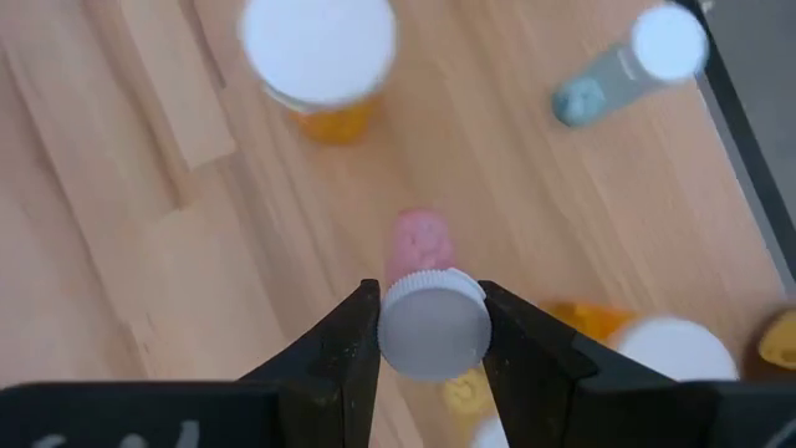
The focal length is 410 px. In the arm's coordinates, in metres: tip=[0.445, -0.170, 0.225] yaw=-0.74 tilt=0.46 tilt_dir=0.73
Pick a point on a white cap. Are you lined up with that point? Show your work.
White cap: at (434, 326)
Spot straight below the gripper: (434, 293)
Gap right in the picture ≈ -0.003 m
Gap up in the picture ≈ -0.006 m
Picture right, in the arm's axes = (cos(yaw), sin(yaw)) = (cos(-0.74), sin(-0.74)) = (0.738, -0.674)
Picture up, in the arm's axes = (-sin(yaw), cos(yaw)) = (0.674, 0.738)
Move = gap right × picture right + gap up × picture up = -0.003 × (0.738, -0.674) + (-0.006) × (0.674, 0.738) = (-0.006, -0.002) m
Goal = tip + move = (0.445, -0.170) + (-0.006, -0.002) = (0.439, -0.172) m
Distance to move = √((-0.006)² + (-0.002)²) = 0.006 m
Lined up (within 0.02 m)? 0.006 < 0.02, so yes
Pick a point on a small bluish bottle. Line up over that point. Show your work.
Small bluish bottle: at (622, 75)
Spot straight below the gripper: (434, 293)
Gap right in the picture ≈ 0.072 m
Gap up in the picture ≈ 0.077 m
Picture right, in the arm's axes = (cos(yaw), sin(yaw)) = (cos(-0.74), sin(-0.74)) = (0.738, -0.674)
Picture up, in the arm's axes = (-sin(yaw), cos(yaw)) = (0.674, 0.738)
Move = gap right × picture right + gap up × picture up = 0.072 × (0.738, -0.674) + 0.077 × (0.674, 0.738) = (0.105, 0.008) m
Goal = tip + move = (0.445, -0.170) + (0.105, 0.008) = (0.550, -0.162) m
Distance to move = √(0.105² + 0.008²) = 0.105 m
Already lined up (within 0.02 m)? 0.105 ≥ 0.02, so no
